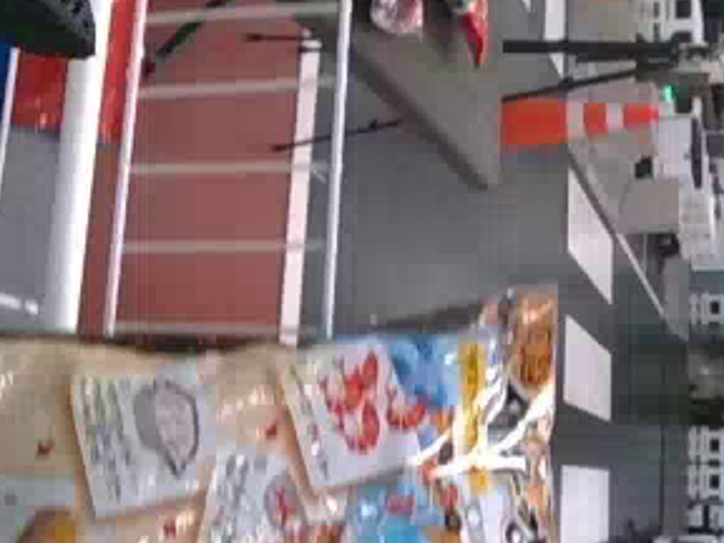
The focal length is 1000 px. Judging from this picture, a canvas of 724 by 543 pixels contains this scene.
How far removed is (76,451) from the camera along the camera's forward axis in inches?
9.48

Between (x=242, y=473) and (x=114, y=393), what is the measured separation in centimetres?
3.6

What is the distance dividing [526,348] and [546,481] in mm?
42

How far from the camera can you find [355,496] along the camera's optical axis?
0.816 ft

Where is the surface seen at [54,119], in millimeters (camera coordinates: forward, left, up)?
(367, 107, 54)

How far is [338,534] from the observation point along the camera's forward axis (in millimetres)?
246

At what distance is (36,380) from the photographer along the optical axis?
0.246 metres

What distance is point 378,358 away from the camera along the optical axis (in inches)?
10.29

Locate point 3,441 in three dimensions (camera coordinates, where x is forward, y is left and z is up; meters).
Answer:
(0.241, 0.082, -0.040)

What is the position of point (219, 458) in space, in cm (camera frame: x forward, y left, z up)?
(24.4, 3.3, -4.5)

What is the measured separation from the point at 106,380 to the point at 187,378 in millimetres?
19

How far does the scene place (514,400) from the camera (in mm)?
277

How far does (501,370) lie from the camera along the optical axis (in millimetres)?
276

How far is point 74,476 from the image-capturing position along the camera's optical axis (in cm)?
23.9

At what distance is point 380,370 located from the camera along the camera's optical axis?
260mm
